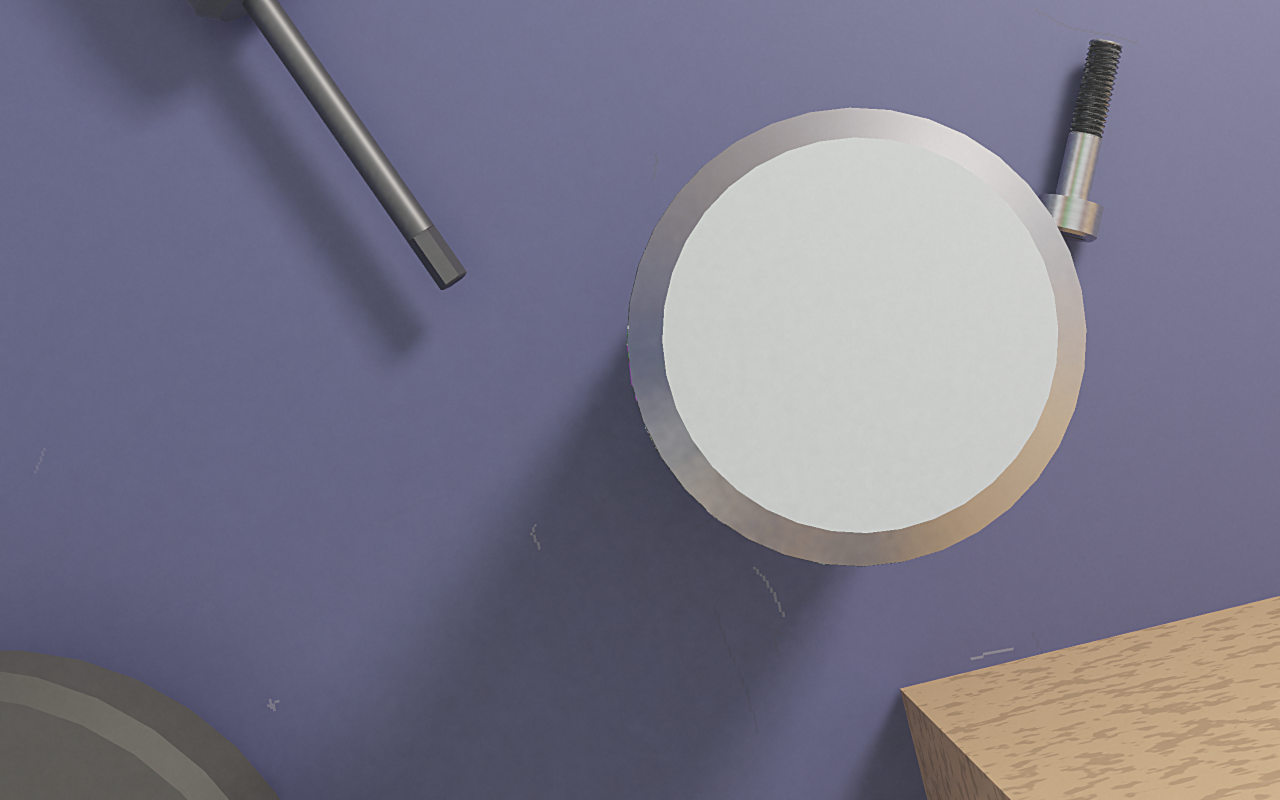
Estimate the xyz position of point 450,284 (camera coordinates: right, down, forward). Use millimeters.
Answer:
(-32, -20, 366)

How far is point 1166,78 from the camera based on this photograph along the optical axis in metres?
0.38

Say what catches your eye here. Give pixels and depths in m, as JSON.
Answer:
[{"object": "bolt", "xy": [1085, 147], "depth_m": 0.370}]

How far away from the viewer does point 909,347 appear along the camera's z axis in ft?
0.80

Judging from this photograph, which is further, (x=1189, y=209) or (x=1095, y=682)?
(x=1189, y=209)

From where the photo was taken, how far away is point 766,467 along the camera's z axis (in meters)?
0.24

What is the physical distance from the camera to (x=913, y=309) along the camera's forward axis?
0.24 m

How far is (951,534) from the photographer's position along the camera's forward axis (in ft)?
0.81

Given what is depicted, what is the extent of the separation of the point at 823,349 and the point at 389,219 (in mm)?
152

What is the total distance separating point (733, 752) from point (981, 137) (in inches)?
4.59

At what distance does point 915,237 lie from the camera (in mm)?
244

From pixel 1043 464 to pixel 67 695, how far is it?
175mm

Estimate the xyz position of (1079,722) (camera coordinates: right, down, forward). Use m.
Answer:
(0.062, 0.045, 0.302)

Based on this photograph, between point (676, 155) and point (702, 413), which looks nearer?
point (702, 413)

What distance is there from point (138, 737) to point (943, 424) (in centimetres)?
16.1

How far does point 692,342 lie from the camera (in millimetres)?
244

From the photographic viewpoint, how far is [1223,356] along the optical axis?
0.38 m
